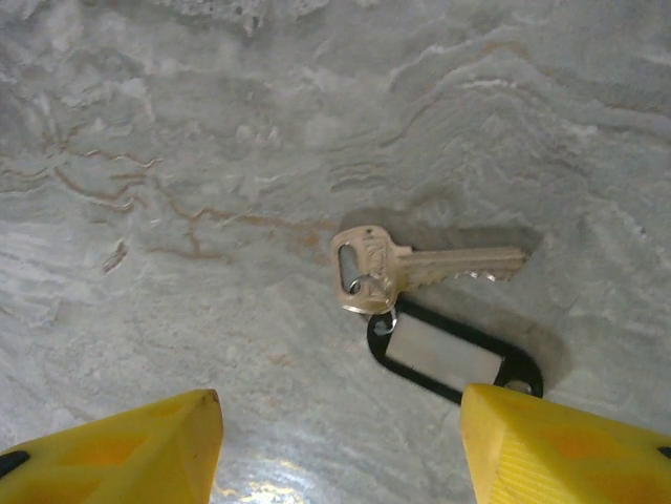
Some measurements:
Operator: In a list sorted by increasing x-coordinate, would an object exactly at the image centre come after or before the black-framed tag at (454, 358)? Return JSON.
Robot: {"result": "before"}
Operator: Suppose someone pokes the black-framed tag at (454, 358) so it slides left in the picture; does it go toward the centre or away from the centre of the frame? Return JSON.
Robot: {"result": "toward the centre"}
